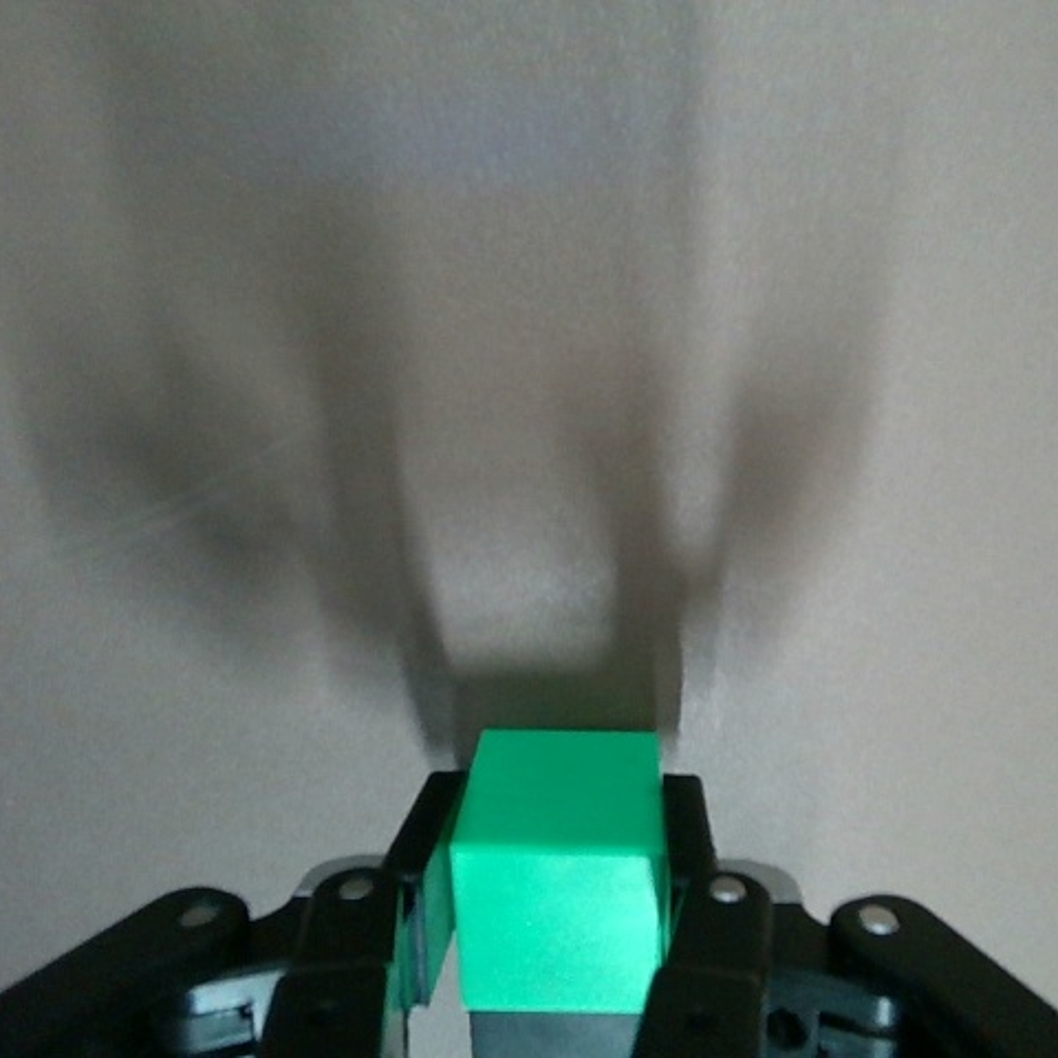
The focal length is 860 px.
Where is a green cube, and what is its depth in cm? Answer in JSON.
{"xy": [558, 895], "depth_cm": 13.1}
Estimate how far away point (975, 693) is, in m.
0.171
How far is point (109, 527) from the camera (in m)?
0.150
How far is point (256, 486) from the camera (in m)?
0.148
